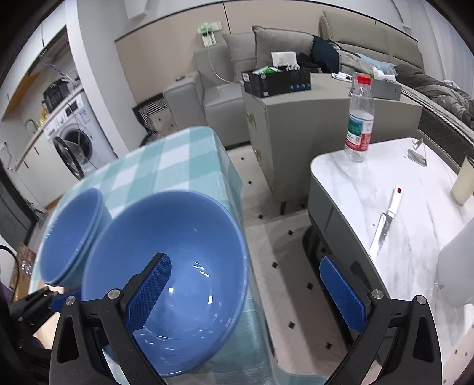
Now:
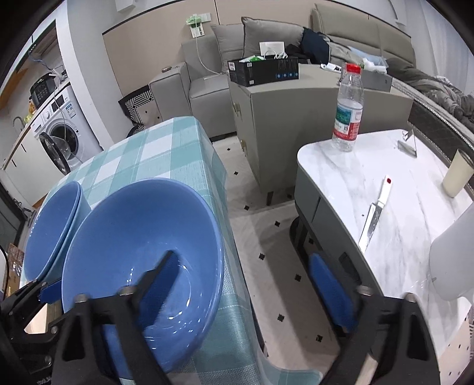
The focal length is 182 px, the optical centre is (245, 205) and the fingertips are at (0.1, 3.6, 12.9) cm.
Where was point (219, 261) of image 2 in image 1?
[244, 267]
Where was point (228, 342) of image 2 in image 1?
[245, 344]
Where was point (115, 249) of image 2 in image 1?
[137, 256]
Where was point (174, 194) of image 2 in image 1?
[195, 204]
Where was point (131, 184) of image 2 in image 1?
[153, 193]
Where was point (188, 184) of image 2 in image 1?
[208, 195]
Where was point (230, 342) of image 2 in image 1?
[247, 344]
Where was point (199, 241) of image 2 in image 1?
[221, 249]
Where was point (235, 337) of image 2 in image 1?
[252, 340]
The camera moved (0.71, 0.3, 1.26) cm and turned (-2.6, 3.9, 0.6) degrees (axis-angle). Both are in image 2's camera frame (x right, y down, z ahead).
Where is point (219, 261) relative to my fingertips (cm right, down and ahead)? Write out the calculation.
In image 1: (244, 267)
Lens distortion: too large to triangulate
Estimated depth ≈ 9.8 cm
Right of the camera = (x − centre x) × depth / focal length = (219 − 245) × 9.8 / 182 = -1.4 cm
Down from the camera = (y − centre y) × depth / focal length = (261 − 205) × 9.8 / 182 = 3.0 cm
Offset = (right, down, depth) − fingertips = (-1.4, 3.0, 9.8) − (0.1, 3.6, 12.9) = (-1.5, -0.6, -3.1) cm
If I closed now, would that point be between the fingertips? maybe
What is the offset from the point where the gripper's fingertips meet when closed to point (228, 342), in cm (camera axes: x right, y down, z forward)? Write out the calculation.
In image 1: (245, 344)
Lens distortion: too large to triangulate
Estimated depth ≈ 13.7 cm
Right of the camera ≈ -1.6 cm
Down from the camera ≈ 13.1 cm
Offset = (right, down, depth) − fingertips = (-1.6, 13.1, 13.7) − (0.1, 3.6, 12.9) = (-1.7, 9.5, 0.8) cm
If I closed now, would that point be between the fingertips? no
